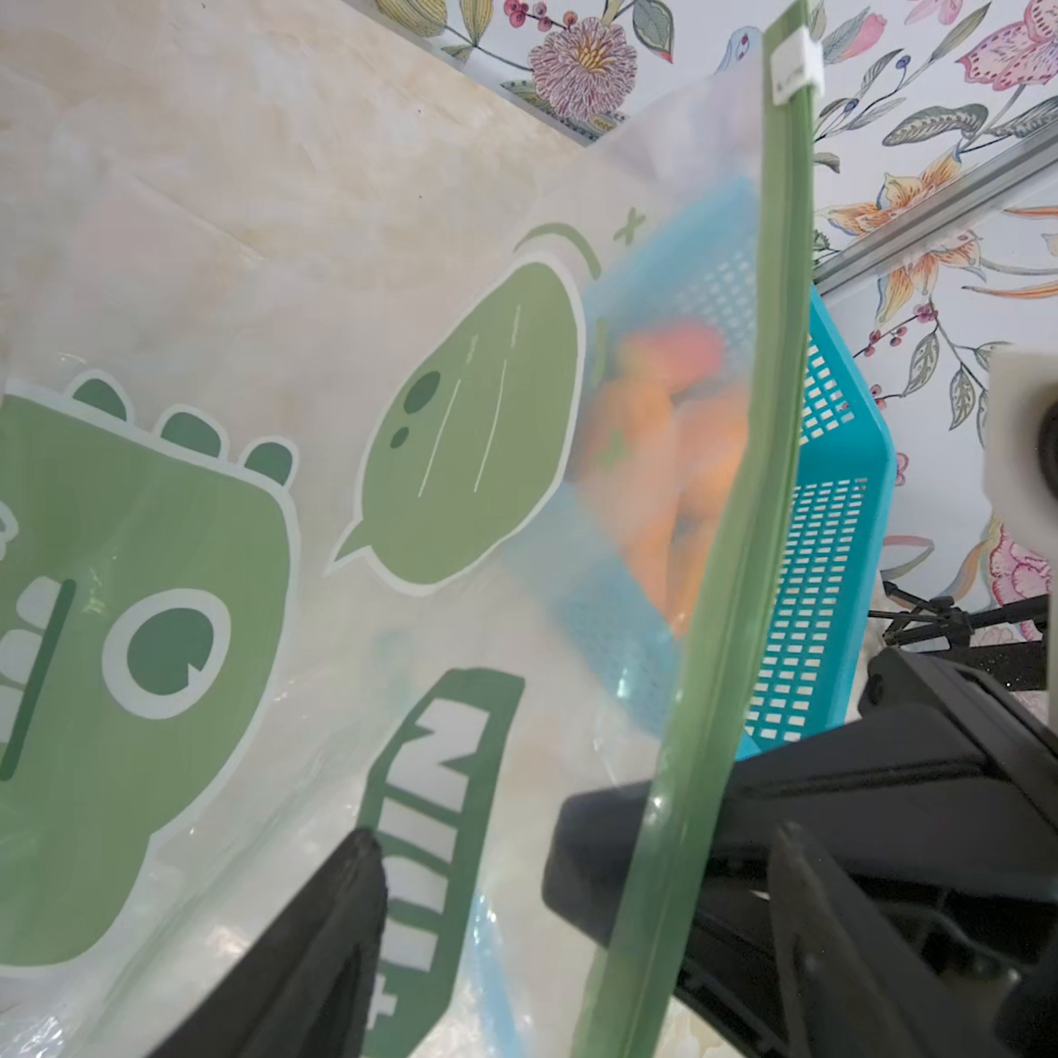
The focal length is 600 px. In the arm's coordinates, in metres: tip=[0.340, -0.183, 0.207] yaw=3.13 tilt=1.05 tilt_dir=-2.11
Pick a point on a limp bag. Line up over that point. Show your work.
Limp bag: at (240, 613)
Spot straight below the gripper: (244, 815)
Gap right in the image ≈ -0.015 m
Gap up in the image ≈ 0.072 m
Image right, in the arm's axes = (cos(yaw), sin(yaw)) = (cos(3.13), sin(3.13)) = (-1.000, 0.012)
Image up, in the arm's axes = (-sin(yaw), cos(yaw)) = (-0.012, -1.000)
Move = gap right × image right + gap up × image up = -0.015 × (-1.000, 0.012) + 0.072 × (-0.012, -1.000) = (0.014, -0.072) m
Goal = tip + move = (0.340, -0.183) + (0.014, -0.072) = (0.354, -0.255) m
Length of the move = √(0.014² + (-0.072)²) = 0.073 m
Lined up already (within 0.02 m)? 0.073 ≥ 0.02, so no
